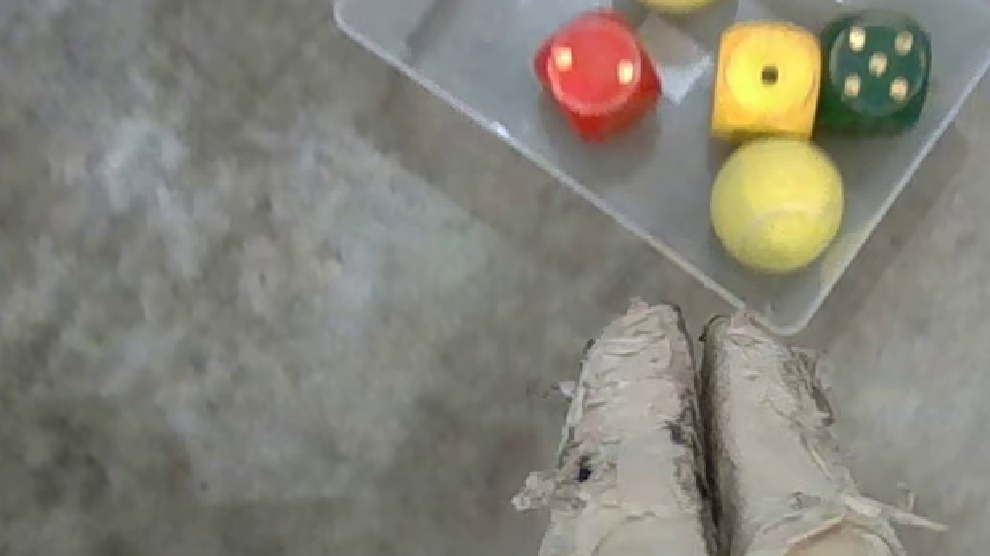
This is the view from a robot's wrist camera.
Q1. Does the yellow die have a width larger than 2 cm? Answer yes or no.
A1. yes

Q2. In which direction, left or right, would the yellow die need to slide to be horizontally centred in this wrist-camera image?
A2. left

